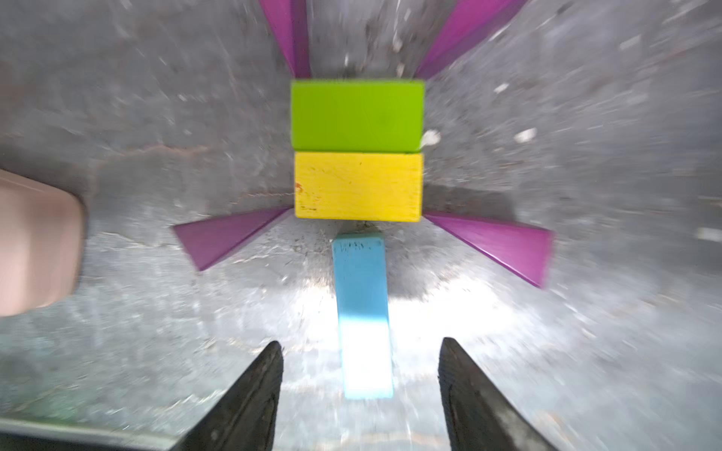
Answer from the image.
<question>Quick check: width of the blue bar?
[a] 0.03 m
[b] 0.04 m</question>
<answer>a</answer>
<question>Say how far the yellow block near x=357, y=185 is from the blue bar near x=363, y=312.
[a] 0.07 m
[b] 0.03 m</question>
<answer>a</answer>
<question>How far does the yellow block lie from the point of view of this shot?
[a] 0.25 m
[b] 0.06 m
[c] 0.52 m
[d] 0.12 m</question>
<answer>d</answer>
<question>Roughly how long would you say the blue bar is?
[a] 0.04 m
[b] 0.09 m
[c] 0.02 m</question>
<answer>b</answer>
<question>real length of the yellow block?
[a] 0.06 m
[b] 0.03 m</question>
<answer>a</answer>
